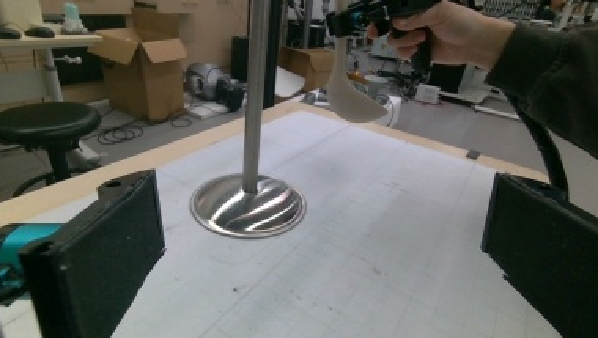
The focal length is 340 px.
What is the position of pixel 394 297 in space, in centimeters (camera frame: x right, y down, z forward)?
(9.4, 12.8, 34.1)

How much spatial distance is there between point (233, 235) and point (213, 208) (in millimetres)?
54

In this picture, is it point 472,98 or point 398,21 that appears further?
point 472,98

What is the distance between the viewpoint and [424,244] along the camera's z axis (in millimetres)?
422

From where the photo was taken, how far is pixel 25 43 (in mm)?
1304

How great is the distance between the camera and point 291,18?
3.43 m

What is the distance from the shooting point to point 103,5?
7.652 feet

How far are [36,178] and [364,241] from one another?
155.5cm

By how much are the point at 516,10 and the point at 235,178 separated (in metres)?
3.90

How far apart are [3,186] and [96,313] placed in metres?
1.98

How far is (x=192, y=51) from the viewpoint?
3.02m

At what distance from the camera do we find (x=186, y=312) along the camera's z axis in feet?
0.97

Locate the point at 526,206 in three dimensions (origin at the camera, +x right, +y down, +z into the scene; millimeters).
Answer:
(52, 9, 80)

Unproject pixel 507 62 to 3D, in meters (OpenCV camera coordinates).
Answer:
(0.237, -0.122, 0.394)

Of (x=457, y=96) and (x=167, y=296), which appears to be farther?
(x=457, y=96)

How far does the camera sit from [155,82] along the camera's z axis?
7.452 ft

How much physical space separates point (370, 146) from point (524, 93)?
31.9 centimetres

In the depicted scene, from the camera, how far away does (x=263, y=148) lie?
627 millimetres

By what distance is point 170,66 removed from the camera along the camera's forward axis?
2.33 m

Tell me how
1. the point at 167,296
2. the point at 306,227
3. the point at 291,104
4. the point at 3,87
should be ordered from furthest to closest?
the point at 3,87 > the point at 291,104 > the point at 306,227 > the point at 167,296

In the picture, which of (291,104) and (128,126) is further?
(128,126)

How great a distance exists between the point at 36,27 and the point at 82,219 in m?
1.82

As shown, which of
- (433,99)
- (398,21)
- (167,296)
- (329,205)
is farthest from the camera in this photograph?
(433,99)
